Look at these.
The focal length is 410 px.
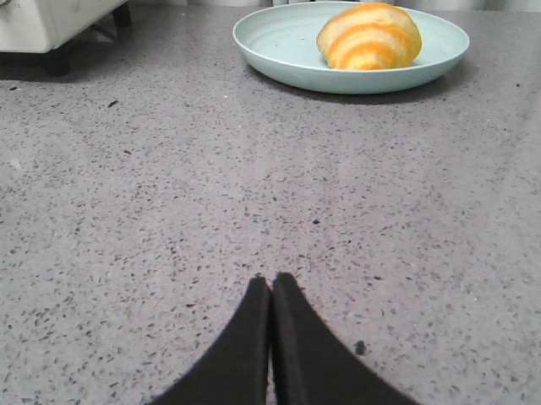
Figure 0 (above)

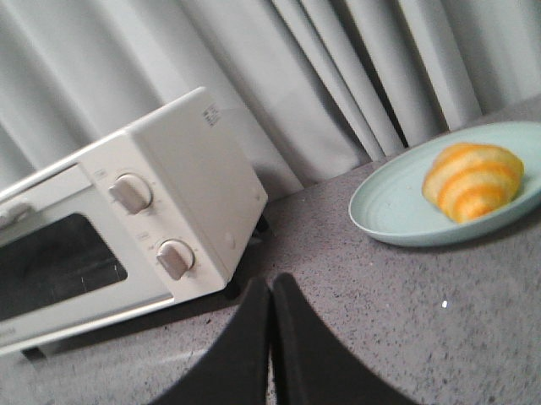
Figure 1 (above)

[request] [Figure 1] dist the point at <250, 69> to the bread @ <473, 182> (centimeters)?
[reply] around 36.4 cm
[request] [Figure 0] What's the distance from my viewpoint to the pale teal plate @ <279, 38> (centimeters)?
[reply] around 41.6 cm
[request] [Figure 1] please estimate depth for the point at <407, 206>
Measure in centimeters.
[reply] around 43.3 cm
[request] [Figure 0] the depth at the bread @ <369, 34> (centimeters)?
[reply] around 31.2 cm
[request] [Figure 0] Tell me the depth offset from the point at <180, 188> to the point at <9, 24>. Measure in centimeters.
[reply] around 7.4 cm
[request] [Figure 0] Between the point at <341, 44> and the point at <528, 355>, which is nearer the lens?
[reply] the point at <528, 355>
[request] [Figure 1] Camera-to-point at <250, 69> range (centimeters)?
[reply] around 59.4 cm
